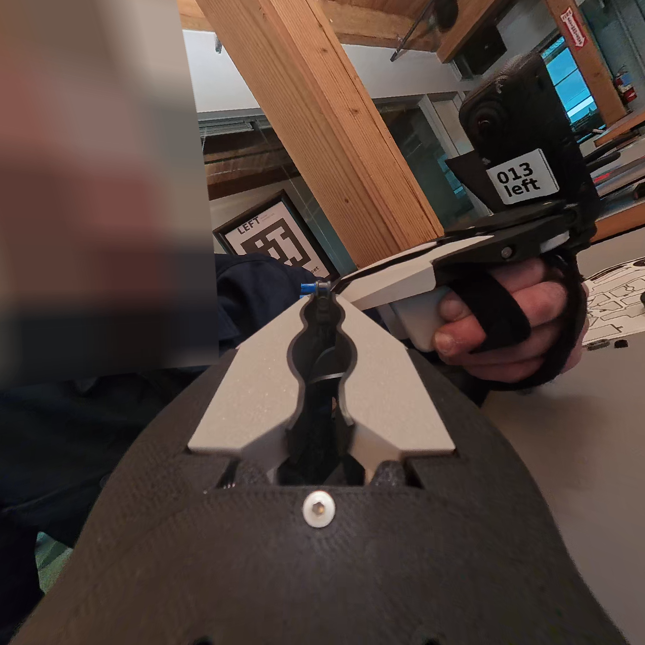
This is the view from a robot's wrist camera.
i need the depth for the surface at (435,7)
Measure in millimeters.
3578mm
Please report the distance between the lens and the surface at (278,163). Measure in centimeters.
256.3cm
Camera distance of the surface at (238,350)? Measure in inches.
3.7in
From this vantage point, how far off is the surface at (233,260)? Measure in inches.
16.3in
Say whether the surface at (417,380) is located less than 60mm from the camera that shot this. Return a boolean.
False
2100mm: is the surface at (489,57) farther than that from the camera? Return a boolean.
True
